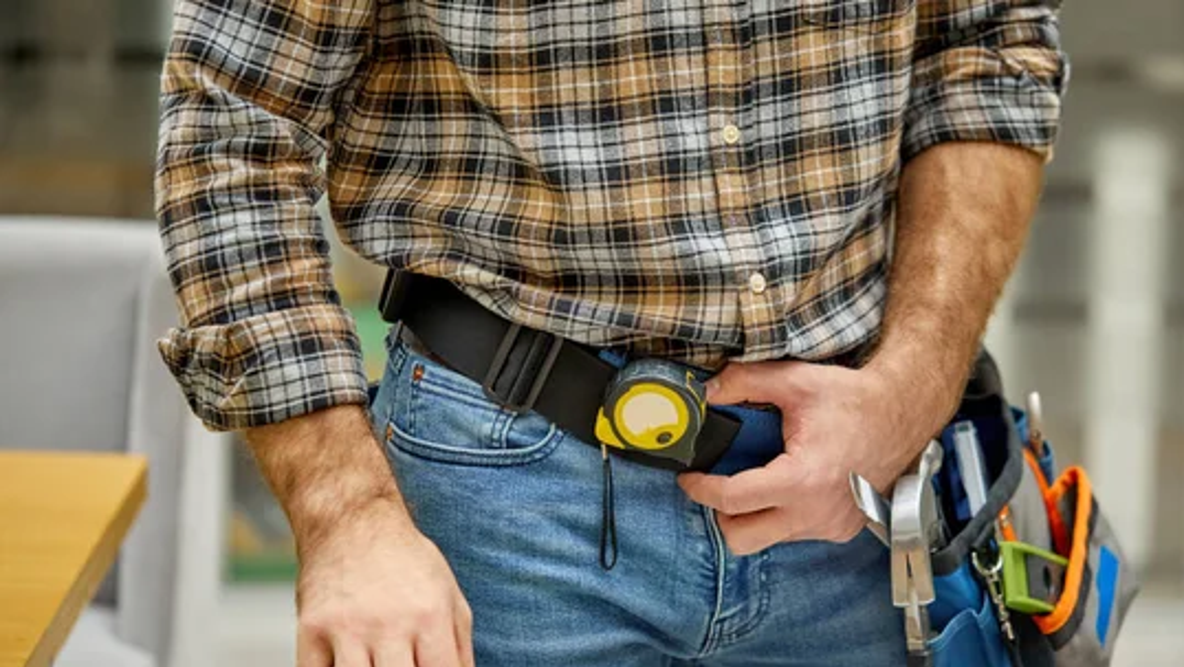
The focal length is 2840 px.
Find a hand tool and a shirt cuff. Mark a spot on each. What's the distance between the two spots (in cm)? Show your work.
Hand tool: pixel (916, 553), depth: about 203.2 cm
Shirt cuff: pixel (269, 366), depth: about 200.0 cm
Gap across the image: about 47.7 cm
Depth gap = 203.2 - 200.0 = 3.2 cm
Straight-line distance = sqrt(gap across the image^2 + depth gap^2) = sqrt(47.7^2 + 3.2^2) = 47.8 cm
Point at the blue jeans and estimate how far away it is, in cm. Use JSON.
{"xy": [659, 569], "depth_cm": 210.9}
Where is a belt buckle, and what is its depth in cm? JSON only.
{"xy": [520, 379], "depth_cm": 209.2}
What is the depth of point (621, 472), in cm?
210.9
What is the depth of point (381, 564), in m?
1.857
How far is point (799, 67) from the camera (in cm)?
212.1
